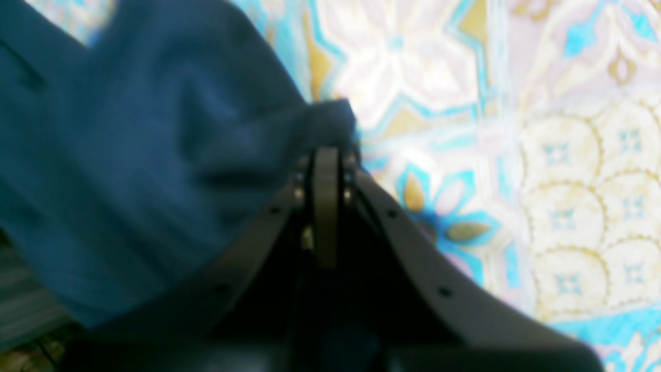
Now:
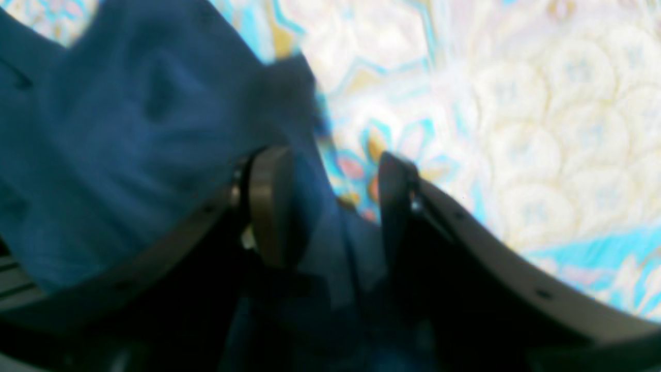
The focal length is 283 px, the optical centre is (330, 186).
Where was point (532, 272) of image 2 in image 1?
on the gripper
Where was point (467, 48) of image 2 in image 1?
[521, 99]
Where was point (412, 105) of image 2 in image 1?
[455, 153]
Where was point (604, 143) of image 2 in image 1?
[648, 217]
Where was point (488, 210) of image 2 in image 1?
[523, 271]
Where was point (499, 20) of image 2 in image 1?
[558, 74]
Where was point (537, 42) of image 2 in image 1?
[594, 103]
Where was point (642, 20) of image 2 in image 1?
out of view
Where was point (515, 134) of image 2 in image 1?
[559, 196]
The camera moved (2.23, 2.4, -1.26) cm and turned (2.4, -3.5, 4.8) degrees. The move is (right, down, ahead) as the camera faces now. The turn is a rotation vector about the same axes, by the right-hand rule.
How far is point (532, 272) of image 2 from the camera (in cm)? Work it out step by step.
In image 1: it moves with the camera, so can't triangulate
Estimated depth ≈ 6.0 cm
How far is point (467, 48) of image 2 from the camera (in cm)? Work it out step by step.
In image 1: (521, 99)
Lens distortion: small
With the camera's turn undone = (521, 99) rotated by (-2.4, 3.5, -4.8) degrees = (537, 92)
Disparity in x = 537 − 467 = 70 px
Pixels from centre = 537 − 330 = 207 px
Depth = (focal length × move right − pixels from centre × move ahead) / disparity = (283 × 2.23 − 207 × (-1.26)) / 70 = (631.09 − (-260.82)) / 70 = 891.91 / 70 = 12.7 cm
